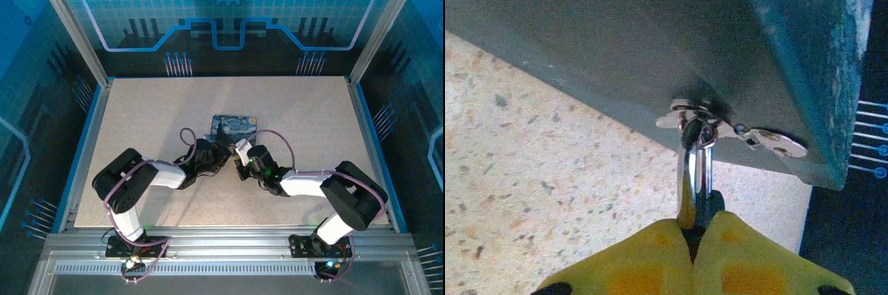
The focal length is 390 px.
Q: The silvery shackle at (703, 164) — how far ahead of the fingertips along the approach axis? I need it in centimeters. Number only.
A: 0.5
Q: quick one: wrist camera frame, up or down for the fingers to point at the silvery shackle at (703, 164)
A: up
